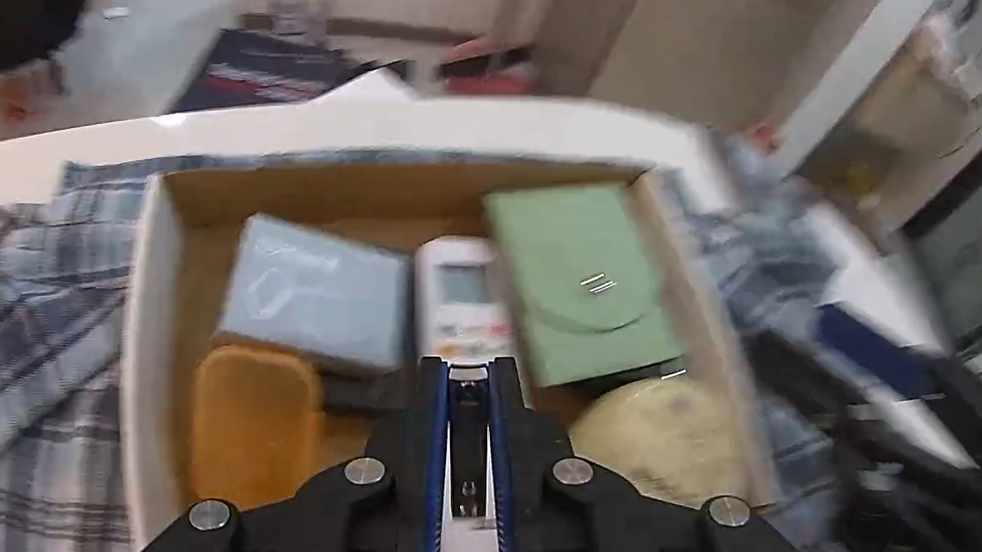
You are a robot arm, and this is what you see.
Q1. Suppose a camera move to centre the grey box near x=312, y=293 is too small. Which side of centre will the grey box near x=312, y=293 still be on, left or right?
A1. Left.

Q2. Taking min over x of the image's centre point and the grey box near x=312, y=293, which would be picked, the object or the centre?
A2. The object.

